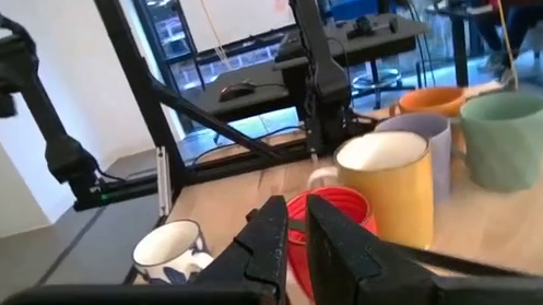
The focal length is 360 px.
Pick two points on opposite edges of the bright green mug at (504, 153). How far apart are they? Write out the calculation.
True size ~ 12.7 cm
Edge pixels: (504, 92), (504, 191)
Size in the image = 191 - 92 = 99 px
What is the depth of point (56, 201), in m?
3.048
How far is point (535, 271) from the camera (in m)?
0.318
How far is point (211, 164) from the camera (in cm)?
84.3
